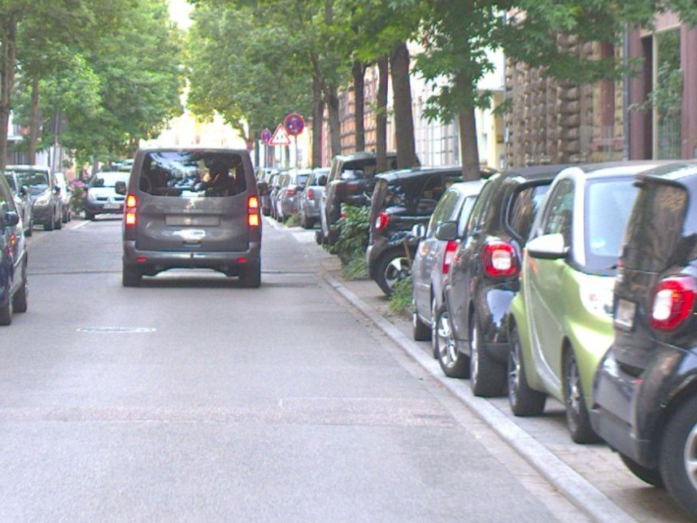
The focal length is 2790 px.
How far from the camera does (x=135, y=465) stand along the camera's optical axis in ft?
47.1

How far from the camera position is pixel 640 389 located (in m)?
12.2

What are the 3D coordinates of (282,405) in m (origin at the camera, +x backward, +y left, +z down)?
(-18.30, 0.43, 0.94)

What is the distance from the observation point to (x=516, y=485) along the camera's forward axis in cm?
1392

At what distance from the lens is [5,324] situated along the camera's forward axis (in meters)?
28.3

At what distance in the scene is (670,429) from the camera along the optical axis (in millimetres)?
11563

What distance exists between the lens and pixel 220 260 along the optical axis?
119 feet

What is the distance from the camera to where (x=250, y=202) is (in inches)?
1433

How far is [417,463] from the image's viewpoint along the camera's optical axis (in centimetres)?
1492

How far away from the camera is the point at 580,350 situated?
15919 millimetres
